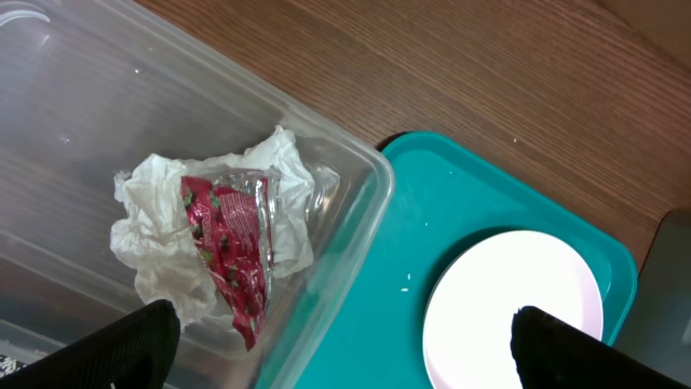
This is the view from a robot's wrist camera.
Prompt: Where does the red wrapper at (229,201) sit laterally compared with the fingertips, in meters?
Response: left 0.079

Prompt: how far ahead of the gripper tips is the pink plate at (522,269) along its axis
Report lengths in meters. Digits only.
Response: 0.202

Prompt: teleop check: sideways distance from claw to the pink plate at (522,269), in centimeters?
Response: right 17.0

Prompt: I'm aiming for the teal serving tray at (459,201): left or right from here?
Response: right

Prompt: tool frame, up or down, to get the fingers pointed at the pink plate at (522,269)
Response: down

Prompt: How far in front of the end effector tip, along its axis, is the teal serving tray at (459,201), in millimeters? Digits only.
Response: 223

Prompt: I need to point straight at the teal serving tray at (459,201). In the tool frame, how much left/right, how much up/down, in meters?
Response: right 0.106, down 0.077

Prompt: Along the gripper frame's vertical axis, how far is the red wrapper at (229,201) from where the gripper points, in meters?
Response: down 0.035

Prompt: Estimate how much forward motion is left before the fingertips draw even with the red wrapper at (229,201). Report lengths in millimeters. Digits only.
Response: 140

